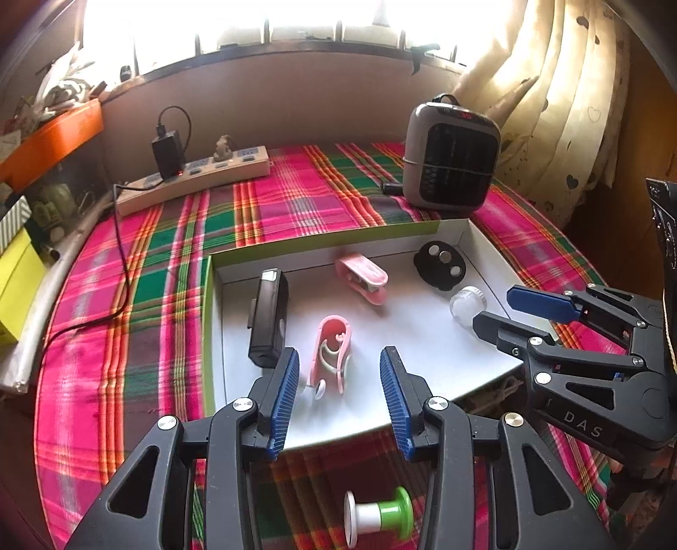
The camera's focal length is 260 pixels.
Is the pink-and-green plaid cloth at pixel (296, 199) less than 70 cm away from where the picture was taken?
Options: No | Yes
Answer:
Yes
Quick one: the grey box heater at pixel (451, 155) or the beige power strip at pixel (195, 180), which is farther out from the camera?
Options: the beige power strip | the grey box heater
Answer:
the beige power strip
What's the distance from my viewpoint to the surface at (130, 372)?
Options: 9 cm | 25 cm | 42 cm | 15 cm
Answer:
15 cm
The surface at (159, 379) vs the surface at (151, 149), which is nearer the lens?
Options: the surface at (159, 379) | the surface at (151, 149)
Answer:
the surface at (159, 379)
